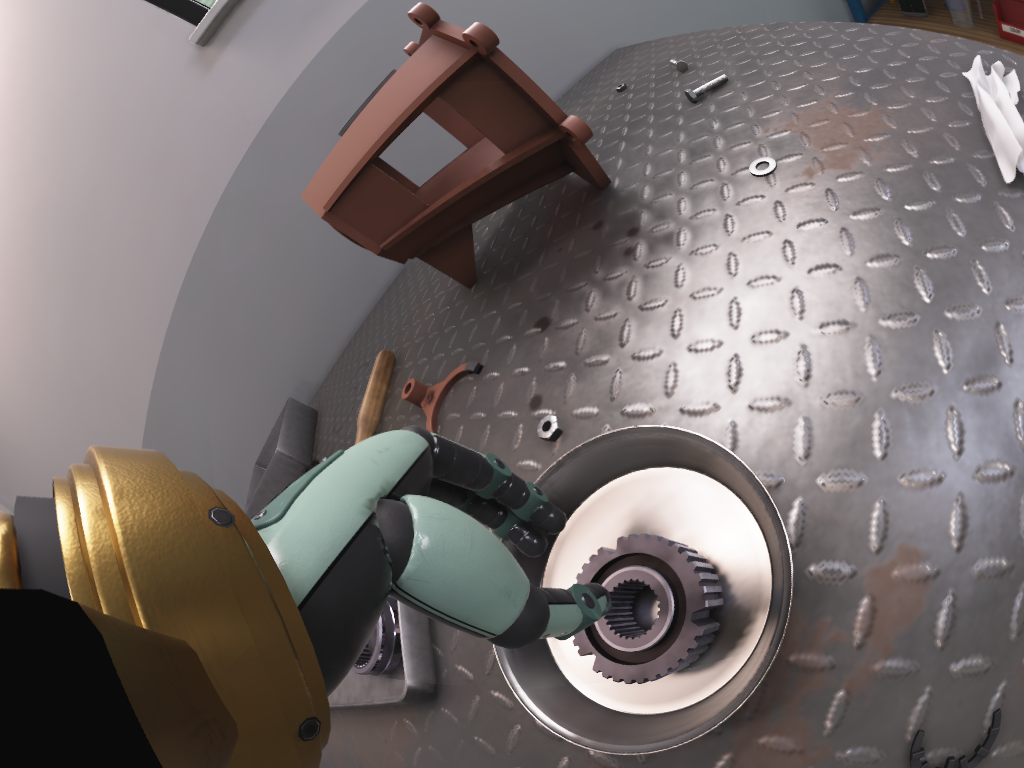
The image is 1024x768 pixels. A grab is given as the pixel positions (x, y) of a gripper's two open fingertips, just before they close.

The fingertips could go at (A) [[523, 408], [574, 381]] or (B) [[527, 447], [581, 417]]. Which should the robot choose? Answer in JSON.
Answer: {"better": "B", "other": "misses"}

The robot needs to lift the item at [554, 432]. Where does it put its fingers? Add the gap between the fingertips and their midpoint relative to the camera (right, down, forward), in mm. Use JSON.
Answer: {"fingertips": [[538, 455], [567, 404]], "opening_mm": 41, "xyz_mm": [29, 32, 268]}

